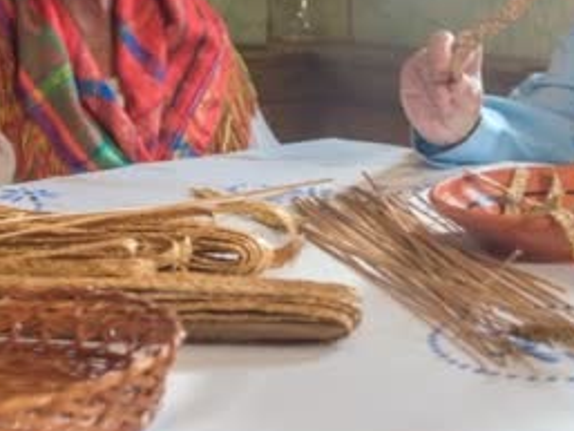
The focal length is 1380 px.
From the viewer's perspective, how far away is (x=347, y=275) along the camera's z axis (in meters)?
1.11

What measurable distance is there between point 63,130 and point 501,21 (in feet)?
3.15

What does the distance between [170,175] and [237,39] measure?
166cm

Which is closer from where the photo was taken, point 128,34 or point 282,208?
point 282,208

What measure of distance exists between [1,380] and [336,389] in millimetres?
196

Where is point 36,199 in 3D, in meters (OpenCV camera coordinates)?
(-0.26, -0.02, 1.45)

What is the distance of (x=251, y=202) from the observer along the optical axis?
117 cm

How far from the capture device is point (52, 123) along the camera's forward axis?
6.90 ft

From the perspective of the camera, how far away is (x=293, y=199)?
4.60 feet

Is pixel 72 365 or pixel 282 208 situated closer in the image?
pixel 72 365

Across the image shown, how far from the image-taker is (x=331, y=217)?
127 centimetres

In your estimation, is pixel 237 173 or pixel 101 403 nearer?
pixel 101 403

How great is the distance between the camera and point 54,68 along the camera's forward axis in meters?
2.11

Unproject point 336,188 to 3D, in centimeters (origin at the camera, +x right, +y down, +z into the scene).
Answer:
(5, -3, 146)

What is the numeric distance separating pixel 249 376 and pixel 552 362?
7.6 inches

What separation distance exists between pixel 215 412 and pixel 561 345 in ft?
0.82

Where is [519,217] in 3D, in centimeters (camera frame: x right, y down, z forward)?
(19, 0, 110)

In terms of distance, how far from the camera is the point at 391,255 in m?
1.13

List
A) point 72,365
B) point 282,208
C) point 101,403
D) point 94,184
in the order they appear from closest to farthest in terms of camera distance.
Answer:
point 101,403 < point 72,365 < point 282,208 < point 94,184

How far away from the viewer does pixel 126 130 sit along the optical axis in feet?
6.97

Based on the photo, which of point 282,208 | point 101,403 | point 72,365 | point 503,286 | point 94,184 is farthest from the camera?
point 94,184

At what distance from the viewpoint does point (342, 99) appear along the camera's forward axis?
3.16m

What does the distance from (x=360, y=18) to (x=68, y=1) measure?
1.09 meters
